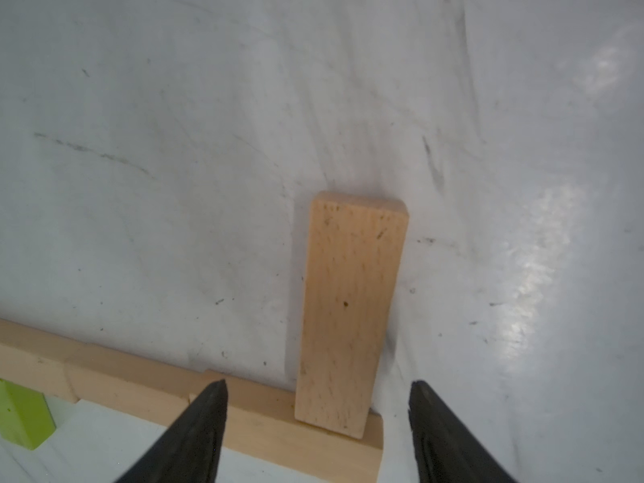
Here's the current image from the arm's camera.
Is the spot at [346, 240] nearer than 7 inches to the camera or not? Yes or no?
Yes
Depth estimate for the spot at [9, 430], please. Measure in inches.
7.0 inches
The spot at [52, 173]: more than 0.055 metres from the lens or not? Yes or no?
Yes
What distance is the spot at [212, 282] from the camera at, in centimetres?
11.7 centimetres
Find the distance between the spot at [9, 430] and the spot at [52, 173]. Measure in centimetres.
18.4 centimetres
